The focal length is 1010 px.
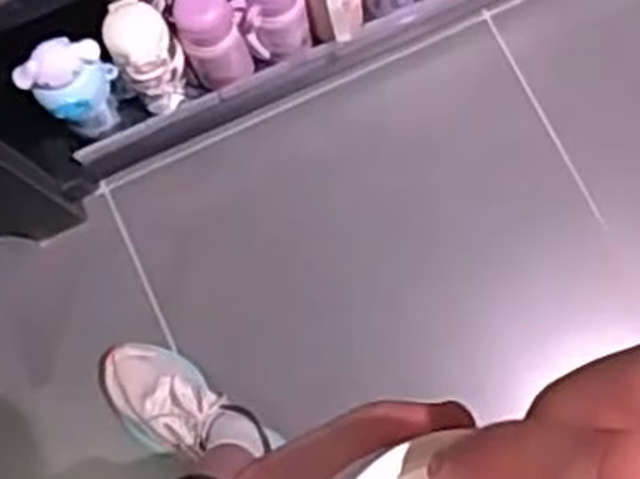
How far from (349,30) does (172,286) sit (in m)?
0.45

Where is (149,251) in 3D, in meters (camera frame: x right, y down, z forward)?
(-0.233, 0.014, 1.452)

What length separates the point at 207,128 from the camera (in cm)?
136.7

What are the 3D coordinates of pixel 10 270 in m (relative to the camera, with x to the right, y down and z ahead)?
(-0.401, 0.035, 1.393)

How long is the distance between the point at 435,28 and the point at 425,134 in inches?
6.30

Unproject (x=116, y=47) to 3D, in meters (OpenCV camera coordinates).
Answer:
(-0.227, -0.218, 1.150)

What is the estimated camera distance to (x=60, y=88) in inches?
44.92

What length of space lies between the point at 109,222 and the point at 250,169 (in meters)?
0.21

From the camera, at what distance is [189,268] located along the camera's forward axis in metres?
1.47

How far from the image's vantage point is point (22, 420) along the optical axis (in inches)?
54.85

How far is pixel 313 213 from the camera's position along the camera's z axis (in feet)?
4.93

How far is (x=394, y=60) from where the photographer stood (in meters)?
1.46

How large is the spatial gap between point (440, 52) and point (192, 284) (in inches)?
19.18

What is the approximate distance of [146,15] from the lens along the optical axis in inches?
45.10

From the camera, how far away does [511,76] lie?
4.711 ft

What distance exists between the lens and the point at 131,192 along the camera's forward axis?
1.45 meters

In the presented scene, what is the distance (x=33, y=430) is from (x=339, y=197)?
1.674 ft
